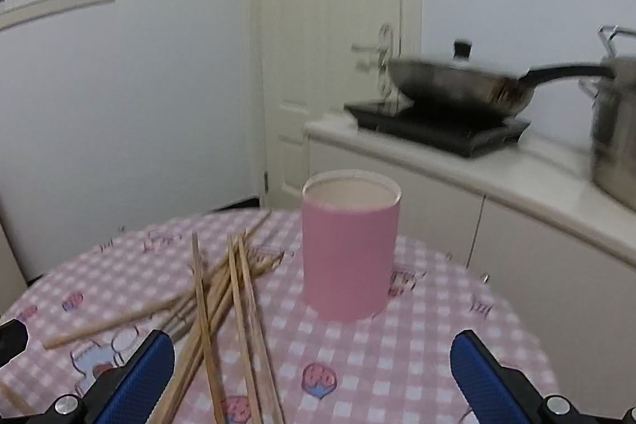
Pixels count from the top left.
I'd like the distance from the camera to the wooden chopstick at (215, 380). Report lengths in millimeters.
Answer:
About 234mm.
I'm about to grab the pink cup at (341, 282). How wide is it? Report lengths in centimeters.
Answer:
About 7.4cm.
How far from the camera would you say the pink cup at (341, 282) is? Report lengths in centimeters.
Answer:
About 27.6cm.
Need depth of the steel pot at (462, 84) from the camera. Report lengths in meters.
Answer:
About 0.504m.
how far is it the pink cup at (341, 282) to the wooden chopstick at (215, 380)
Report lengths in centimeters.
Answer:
About 12.6cm.
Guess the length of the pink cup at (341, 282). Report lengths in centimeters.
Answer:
About 13.6cm.
